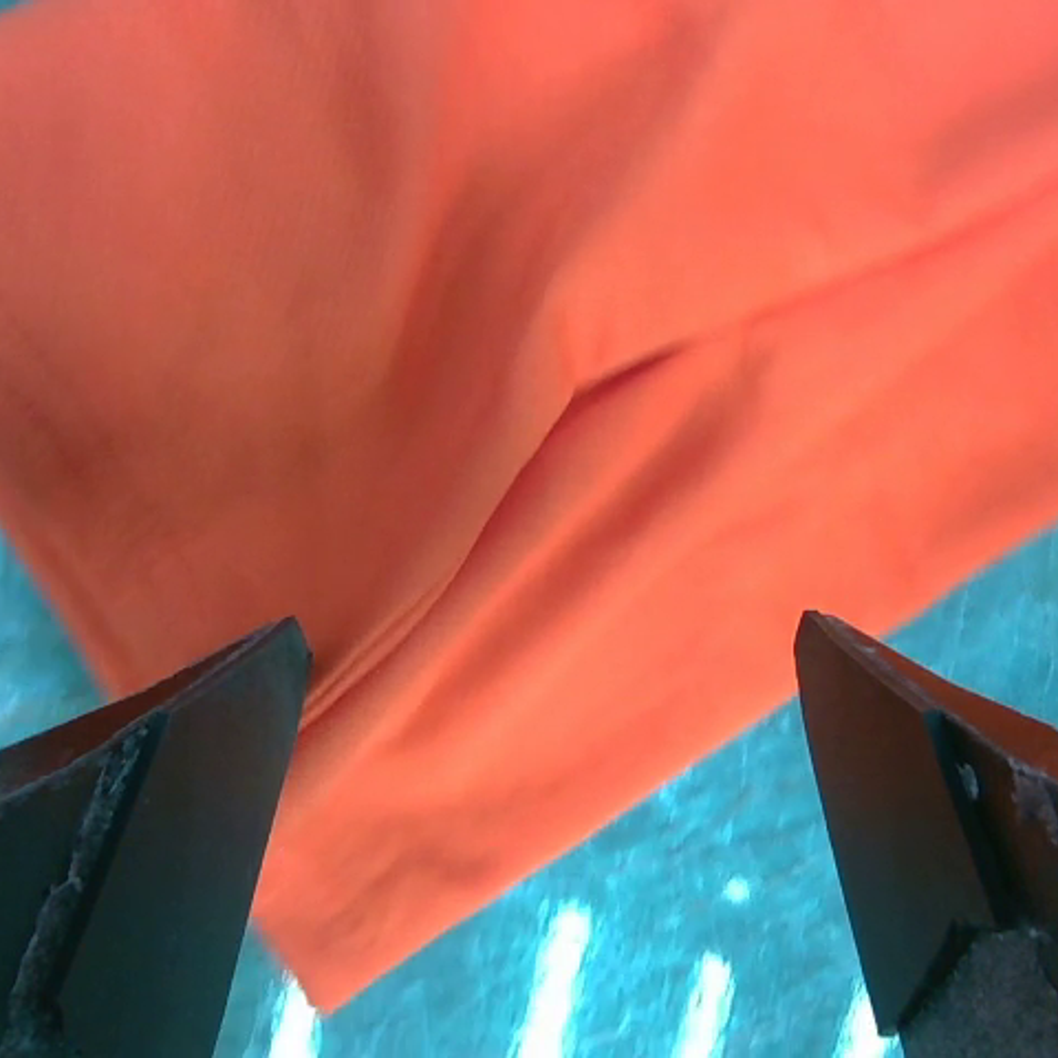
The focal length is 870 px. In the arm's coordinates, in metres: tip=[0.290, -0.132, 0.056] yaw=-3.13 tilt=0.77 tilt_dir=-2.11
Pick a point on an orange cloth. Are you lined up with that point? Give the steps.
Orange cloth: pixel (541, 347)
Spot straight below the gripper: (463, 578)
Offset right in the image: about 0.016 m
Offset up in the image: about 0.048 m
Image right, in the arm's axes = (cos(yaw), sin(yaw)) = (cos(-3.13), sin(-3.13)) = (-1.000, -0.012)
Image up, in the arm's axes = (-sin(yaw), cos(yaw)) = (0.012, -1.000)
Move = offset right * image right + offset up * image up = 0.016 * (-1.000, -0.012) + 0.048 * (0.012, -1.000) = (-0.015, -0.048) m
Target = tip + move = (0.290, -0.132) + (-0.015, -0.048) = (0.275, -0.180) m
Length of the move = sqrt((-0.015)^2 + (-0.048)^2) = 0.050 m
Lined up (within 0.02 m)? 0.050 >= 0.02, so no
